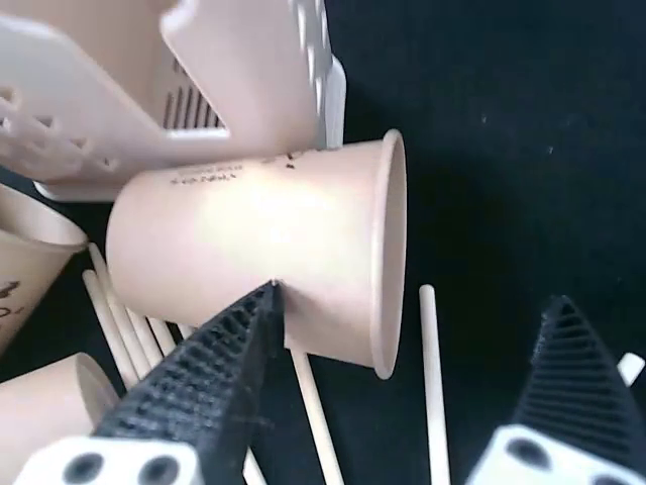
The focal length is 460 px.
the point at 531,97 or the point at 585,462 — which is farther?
the point at 531,97

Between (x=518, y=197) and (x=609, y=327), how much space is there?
5.4cm

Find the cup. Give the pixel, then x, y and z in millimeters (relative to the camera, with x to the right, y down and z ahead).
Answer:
[263,254], at (-15, 5, 131)

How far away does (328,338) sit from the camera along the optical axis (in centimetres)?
12.9

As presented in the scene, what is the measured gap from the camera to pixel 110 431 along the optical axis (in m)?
0.081

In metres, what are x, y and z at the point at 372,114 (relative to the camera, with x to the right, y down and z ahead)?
(0.024, -0.051, 0.194)

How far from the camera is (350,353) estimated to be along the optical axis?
128 millimetres

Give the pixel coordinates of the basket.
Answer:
(152, 82)

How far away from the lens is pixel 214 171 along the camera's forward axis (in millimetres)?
149

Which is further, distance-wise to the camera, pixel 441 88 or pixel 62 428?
pixel 441 88

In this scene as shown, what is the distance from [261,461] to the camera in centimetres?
16.7

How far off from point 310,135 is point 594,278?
0.111 meters

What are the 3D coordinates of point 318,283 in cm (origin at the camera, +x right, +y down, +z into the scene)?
(0.0, 1.3, 12.4)

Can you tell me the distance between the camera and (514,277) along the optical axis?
6.58 inches

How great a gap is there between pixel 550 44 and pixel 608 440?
0.164 metres

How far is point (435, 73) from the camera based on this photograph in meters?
0.193

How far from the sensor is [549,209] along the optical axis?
17.1 centimetres

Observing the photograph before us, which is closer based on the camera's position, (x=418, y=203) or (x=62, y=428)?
(x=62, y=428)

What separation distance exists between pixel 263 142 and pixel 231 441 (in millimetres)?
90
